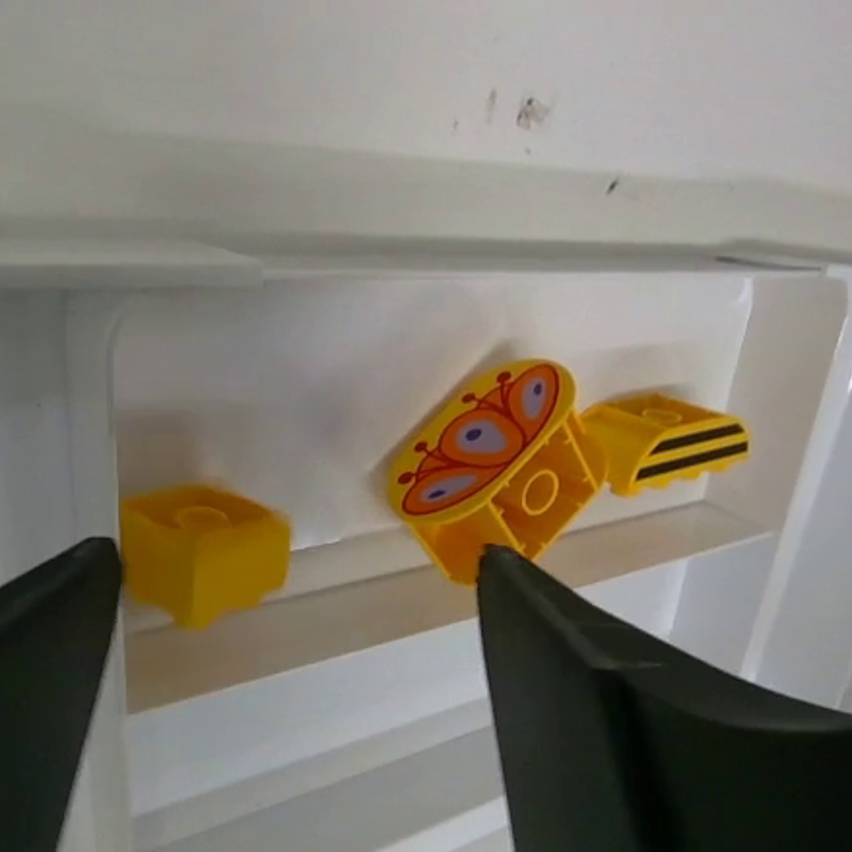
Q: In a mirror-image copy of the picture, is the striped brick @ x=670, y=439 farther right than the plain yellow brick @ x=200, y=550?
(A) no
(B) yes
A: A
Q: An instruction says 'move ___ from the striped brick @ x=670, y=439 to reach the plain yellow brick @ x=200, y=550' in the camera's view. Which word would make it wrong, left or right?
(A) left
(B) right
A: B
